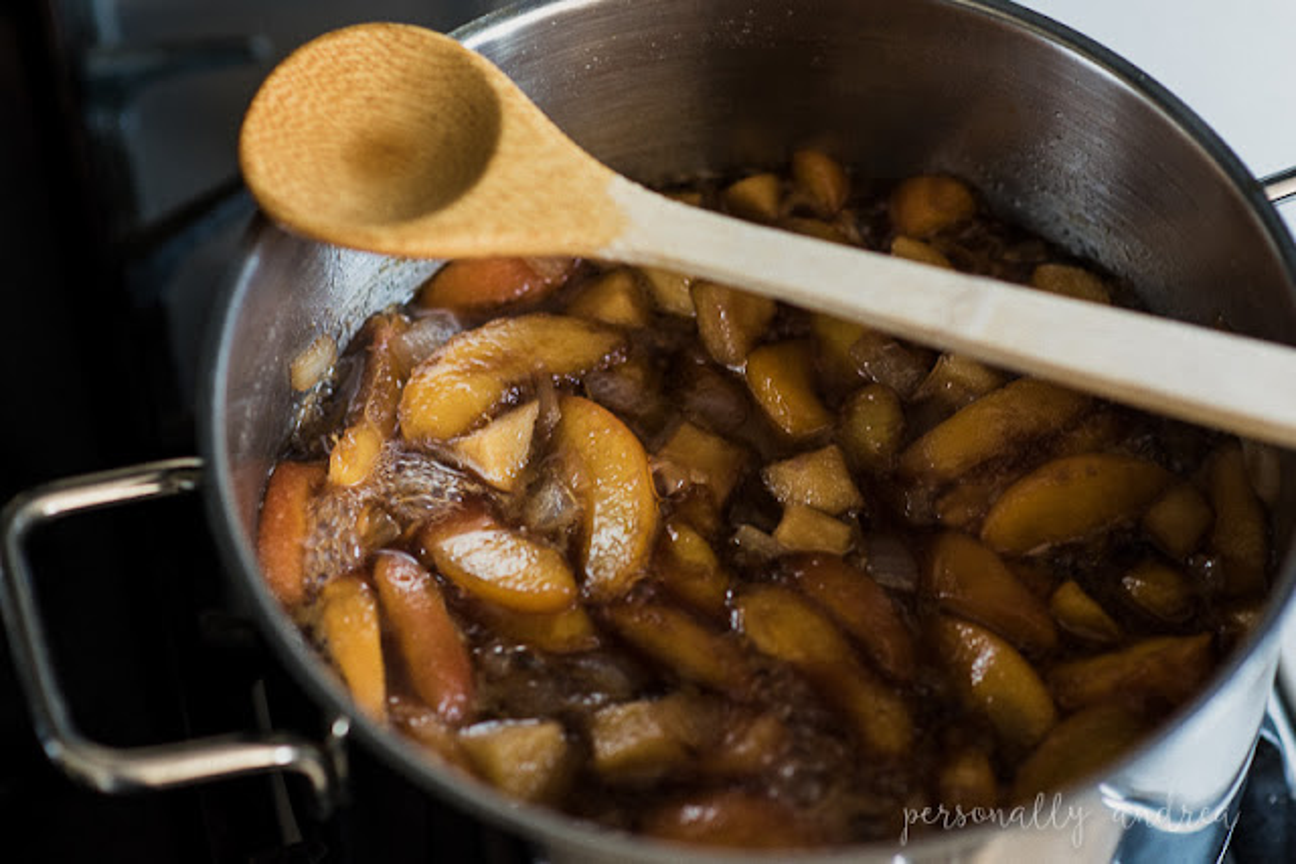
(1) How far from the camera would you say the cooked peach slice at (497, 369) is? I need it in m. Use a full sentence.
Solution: The depth of the cooked peach slice at (497, 369) is 0.507 m.
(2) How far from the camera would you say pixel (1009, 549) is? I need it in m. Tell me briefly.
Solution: The depth of pixel (1009, 549) is 0.478 m.
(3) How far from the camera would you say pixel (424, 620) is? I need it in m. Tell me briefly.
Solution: The depth of pixel (424, 620) is 0.461 m.
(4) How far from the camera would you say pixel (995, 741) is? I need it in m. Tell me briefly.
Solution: The depth of pixel (995, 741) is 0.449 m.
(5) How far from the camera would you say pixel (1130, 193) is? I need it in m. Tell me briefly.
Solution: The depth of pixel (1130, 193) is 0.520 m.
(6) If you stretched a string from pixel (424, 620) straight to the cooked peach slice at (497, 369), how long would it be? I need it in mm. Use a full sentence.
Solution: The segment joining pixel (424, 620) and the cooked peach slice at (497, 369) has a length of 74 mm.
